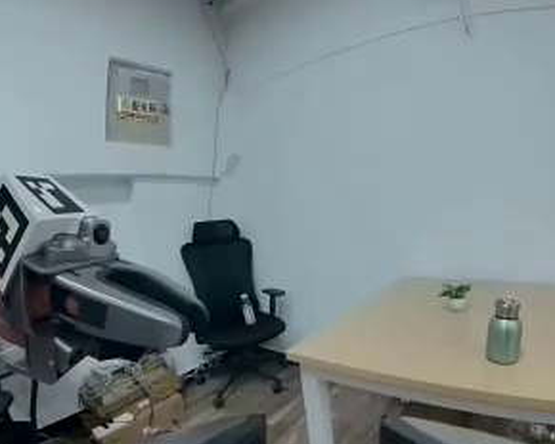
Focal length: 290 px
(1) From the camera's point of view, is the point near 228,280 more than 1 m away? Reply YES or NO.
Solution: YES
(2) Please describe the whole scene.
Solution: The photo shows the corner of a room with pale walls, a grey panel on the wall and a black office chair with a bottle on its seat. On the right is a light wood table with a small potted plant and a green metallic bottle. On the left is a grey and black robotic gripper with a black-and-white marker block, and behind it a pile of boxes and cables sits on the floor.
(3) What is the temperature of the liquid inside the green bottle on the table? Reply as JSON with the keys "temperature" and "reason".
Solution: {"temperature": null, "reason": "The photo can't show how warm or cold the contents are, or whether there is any liquid inside."}
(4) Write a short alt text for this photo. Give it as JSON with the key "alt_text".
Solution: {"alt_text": "A room with pale walls, a black office chair in the corner, a light wood table holding a small plant and a green bottle, and robot equipment on the left."}
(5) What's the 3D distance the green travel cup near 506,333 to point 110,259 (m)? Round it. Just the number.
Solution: 0.7
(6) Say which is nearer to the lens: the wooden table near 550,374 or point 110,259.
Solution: point 110,259
